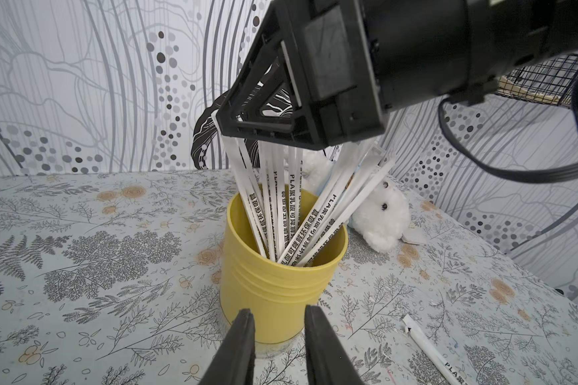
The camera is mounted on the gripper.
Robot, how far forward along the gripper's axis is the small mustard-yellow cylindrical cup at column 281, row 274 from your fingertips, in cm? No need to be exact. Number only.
6
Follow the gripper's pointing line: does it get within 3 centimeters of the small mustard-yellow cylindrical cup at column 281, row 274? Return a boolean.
false
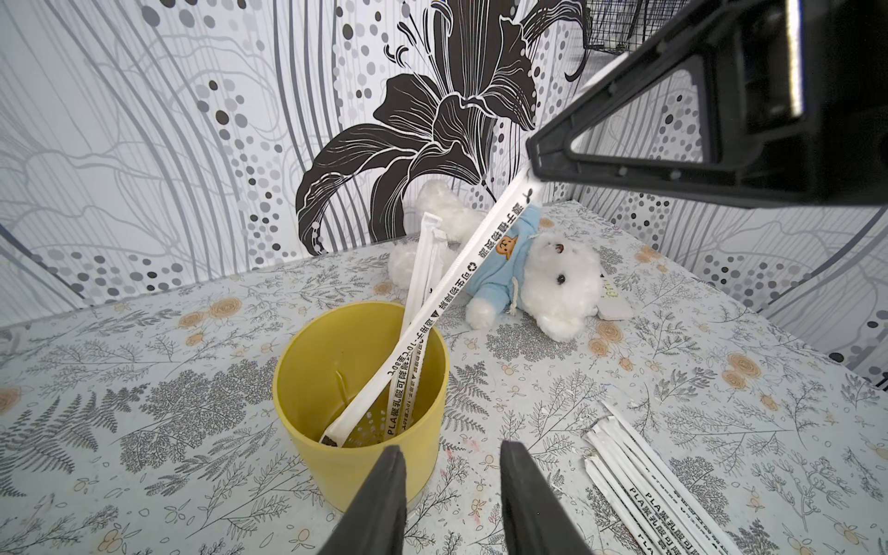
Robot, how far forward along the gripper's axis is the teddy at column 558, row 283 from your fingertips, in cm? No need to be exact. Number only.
31
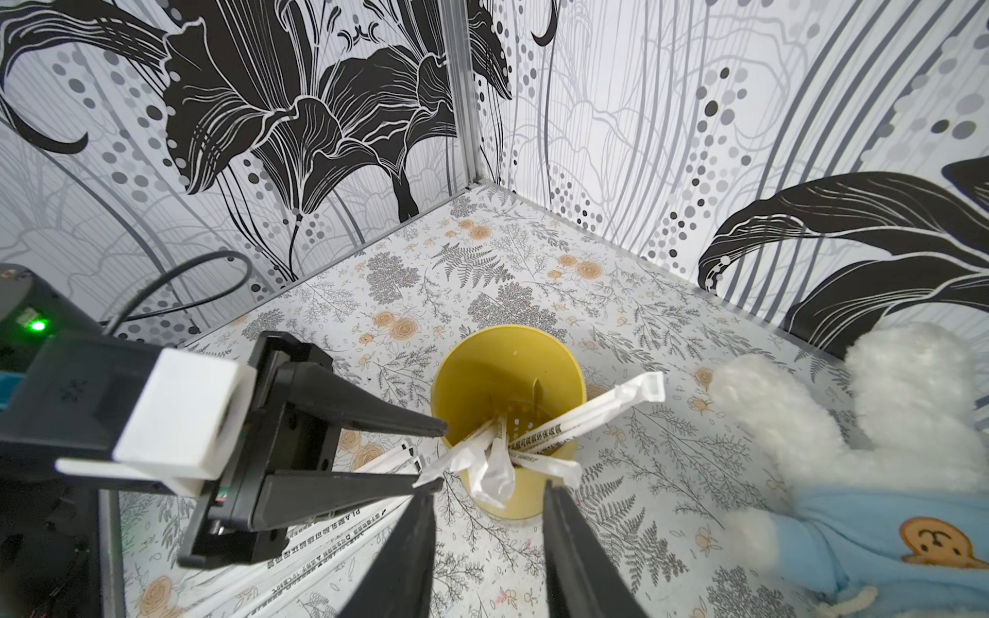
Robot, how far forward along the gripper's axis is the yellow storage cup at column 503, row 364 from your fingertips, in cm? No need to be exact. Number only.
20
